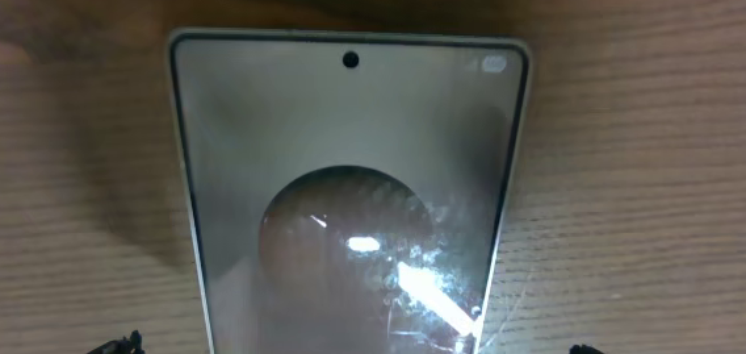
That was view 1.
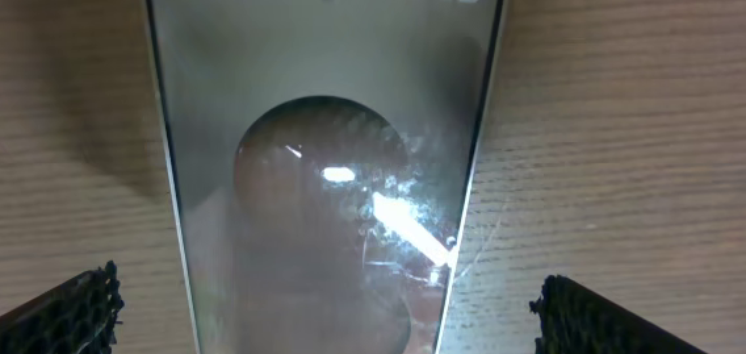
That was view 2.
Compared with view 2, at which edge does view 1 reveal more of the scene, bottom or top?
top
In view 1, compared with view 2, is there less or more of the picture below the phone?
less
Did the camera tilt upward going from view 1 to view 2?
no
